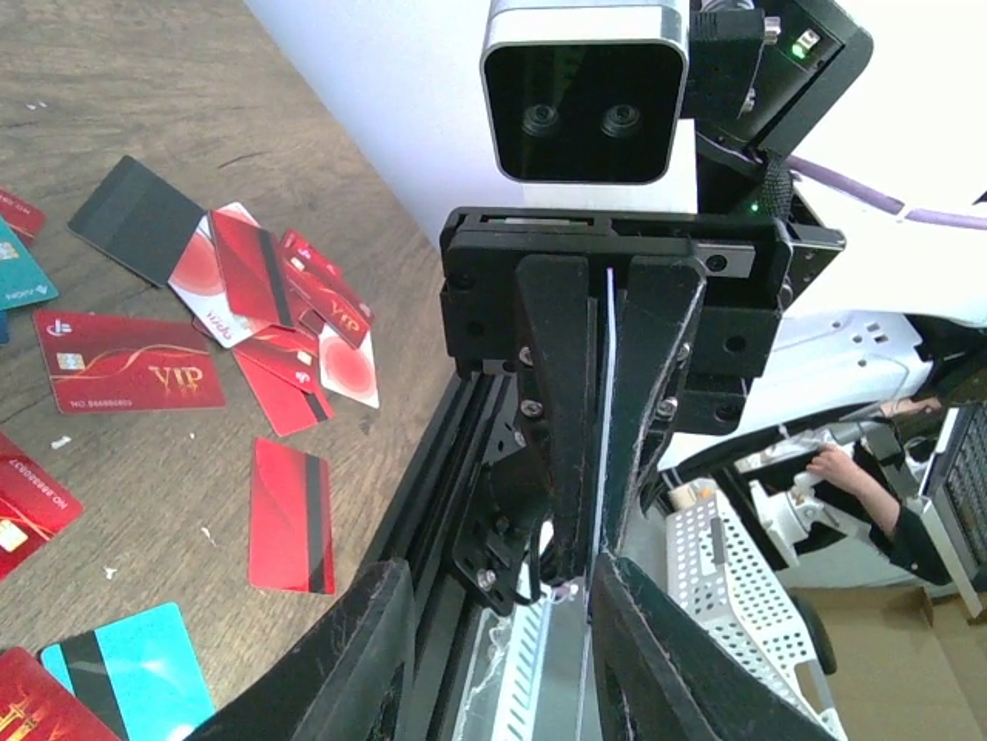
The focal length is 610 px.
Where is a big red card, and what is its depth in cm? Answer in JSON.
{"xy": [39, 508], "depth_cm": 23.8}
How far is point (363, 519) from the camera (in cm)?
38.5
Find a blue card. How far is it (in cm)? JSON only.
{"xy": [131, 670], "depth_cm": 23.6}
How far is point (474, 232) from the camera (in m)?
0.174
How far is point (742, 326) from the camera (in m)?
0.182
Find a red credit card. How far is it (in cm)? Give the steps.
Location: (111, 363)
Edge pixels: (45, 362), (212, 362)
Apparent span = 212 - 45 = 167 px
Physical span ≈ 8.3 cm
Distance from the camera = focal length * physical span / apparent span = 610 * 8.3 / 167 = 30.3 cm
